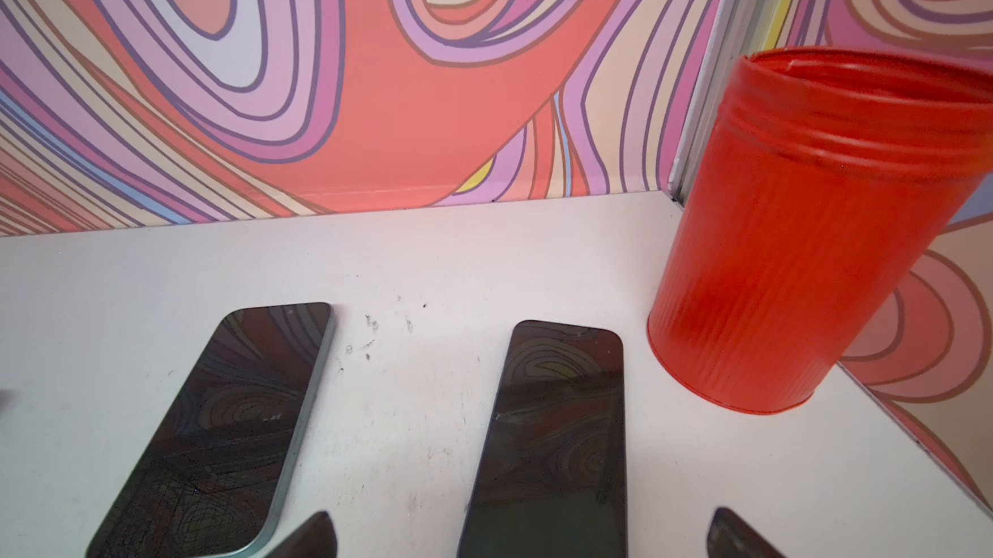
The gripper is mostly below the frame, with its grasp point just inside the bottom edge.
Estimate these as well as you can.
[request] From the fingertips, how far forward (along the gripper axis) is the phone at [198, 504]? (in centimeters)
[reply] 5.3 centimetres forward.
[request] For the fingers to point straight at the red cup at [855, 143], how much horizontal and vertical travel is needed? (in centimeters)
[reply] Shift it 11.7 centimetres to the right and 7.8 centimetres up.
[request] What side-to-side motion aligns the claw with the phone at [198, 504]? (in centimeters)
[reply] Best guess: 14.7 centimetres to the left.
